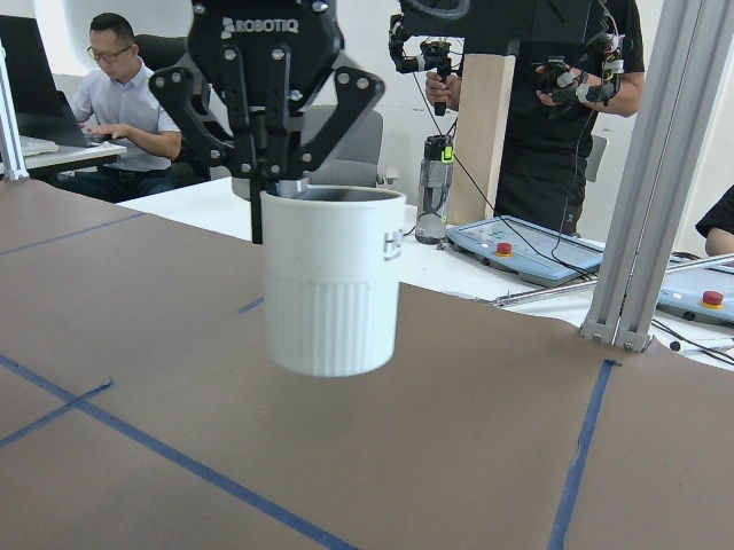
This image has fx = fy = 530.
1. how far away is pixel column 78, row 384 from the camera in this shot
Tell me briefly.
Looks like 49.4 centimeters.
2. What's the depth to pixel column 572, row 391? Tell me briefly.
Maybe 51.7 centimeters.
3. For pixel column 549, row 191 and pixel column 283, row 315, how much farther from the camera is the first? Tell me briefly.
Looks like 115.0 centimeters.
4. Can you see whether pixel column 500, row 221 or pixel column 69, row 147 is farther from the camera? Answer in a sentence.
The farther one is pixel column 69, row 147.
